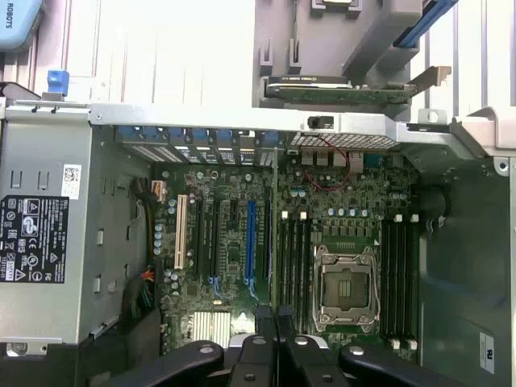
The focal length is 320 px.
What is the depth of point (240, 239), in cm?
38.3
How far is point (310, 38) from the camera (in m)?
0.410
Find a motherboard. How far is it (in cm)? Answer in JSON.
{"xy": [309, 233], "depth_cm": 38.4}
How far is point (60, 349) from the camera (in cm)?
22.7
